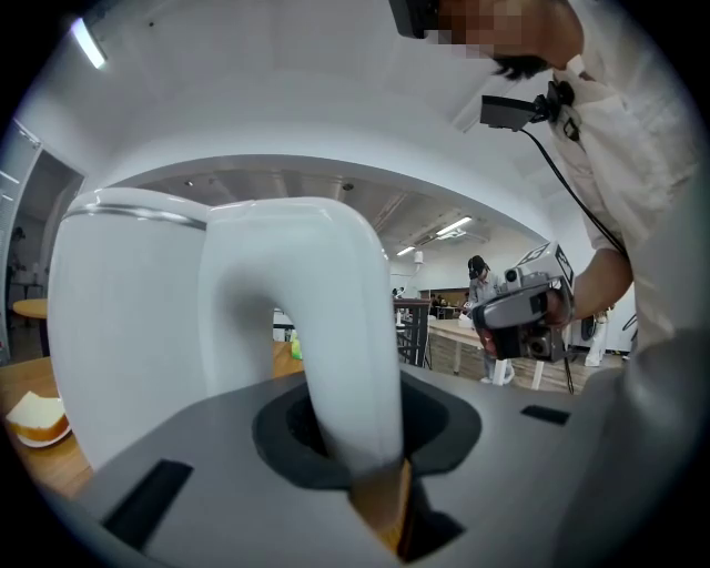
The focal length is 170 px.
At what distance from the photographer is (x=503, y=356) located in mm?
168

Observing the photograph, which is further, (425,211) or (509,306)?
(425,211)

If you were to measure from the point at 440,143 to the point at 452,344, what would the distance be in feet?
11.955

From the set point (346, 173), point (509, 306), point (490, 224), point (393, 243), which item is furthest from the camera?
point (393, 243)

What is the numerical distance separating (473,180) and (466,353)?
112.98 inches

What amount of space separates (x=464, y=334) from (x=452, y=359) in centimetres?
207.5

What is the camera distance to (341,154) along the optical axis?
1281 mm

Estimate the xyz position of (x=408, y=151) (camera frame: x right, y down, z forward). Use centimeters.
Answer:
(54.5, -139.2, 145.5)

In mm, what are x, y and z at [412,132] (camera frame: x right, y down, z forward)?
(640, -1755, 1502)

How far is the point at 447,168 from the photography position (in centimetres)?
155.8

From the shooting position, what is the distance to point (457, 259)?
516.5 centimetres

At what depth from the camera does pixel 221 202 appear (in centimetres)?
378.8

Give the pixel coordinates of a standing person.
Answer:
[479, 277]

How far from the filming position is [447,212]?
161.10 inches

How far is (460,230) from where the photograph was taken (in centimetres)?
398.6

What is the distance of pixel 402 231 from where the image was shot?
557.0 centimetres

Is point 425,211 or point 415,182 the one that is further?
point 425,211

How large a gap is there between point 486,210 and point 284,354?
2555 millimetres
